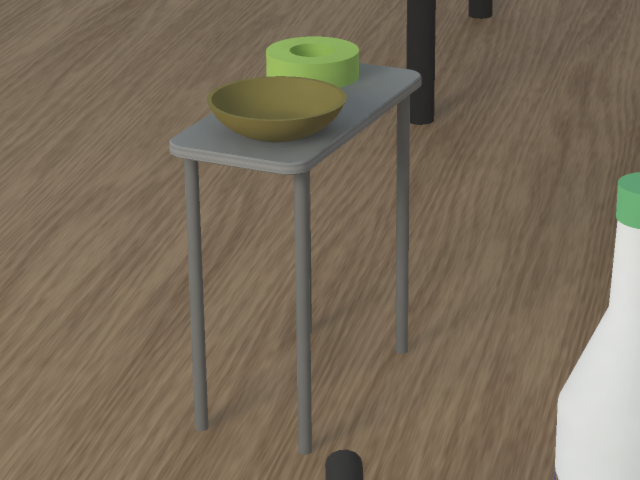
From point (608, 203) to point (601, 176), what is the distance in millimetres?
66

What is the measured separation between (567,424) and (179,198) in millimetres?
818

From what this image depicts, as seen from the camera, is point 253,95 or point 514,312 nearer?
point 253,95

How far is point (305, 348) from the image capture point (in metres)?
1.200

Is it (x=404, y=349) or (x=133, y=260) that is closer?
(x=404, y=349)

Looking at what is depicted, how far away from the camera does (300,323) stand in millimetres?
1193

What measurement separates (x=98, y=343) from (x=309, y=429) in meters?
0.233

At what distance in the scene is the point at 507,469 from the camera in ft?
3.969

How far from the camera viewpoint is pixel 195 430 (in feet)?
4.142

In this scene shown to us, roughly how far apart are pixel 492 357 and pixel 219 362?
0.200m

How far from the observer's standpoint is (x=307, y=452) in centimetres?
123.0

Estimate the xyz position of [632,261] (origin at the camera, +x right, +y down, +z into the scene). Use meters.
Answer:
(0.144, 0.010, 0.855)

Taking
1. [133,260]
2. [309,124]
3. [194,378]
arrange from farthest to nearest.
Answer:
[133,260]
[194,378]
[309,124]

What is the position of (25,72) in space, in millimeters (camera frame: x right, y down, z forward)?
(-318, -181, 2000)

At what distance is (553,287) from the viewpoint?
1.472 meters

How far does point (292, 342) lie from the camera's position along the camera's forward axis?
138.6cm

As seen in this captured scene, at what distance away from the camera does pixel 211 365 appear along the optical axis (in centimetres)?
135.2

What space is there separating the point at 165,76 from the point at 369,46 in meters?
0.243

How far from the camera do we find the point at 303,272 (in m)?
1.178

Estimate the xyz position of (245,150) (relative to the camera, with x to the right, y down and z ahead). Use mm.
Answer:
(-47, -56, 1157)

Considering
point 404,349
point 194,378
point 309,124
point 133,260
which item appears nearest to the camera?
point 309,124

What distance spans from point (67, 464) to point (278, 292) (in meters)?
0.300

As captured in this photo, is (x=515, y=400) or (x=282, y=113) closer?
(x=282, y=113)
